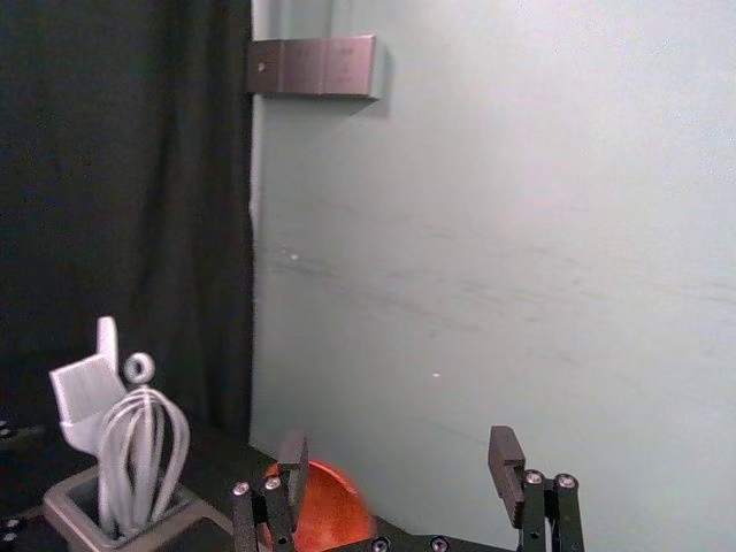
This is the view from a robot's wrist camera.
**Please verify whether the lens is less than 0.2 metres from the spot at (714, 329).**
No

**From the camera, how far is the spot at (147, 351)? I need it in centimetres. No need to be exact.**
Around 86 centimetres

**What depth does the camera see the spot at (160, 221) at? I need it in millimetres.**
Around 807 millimetres

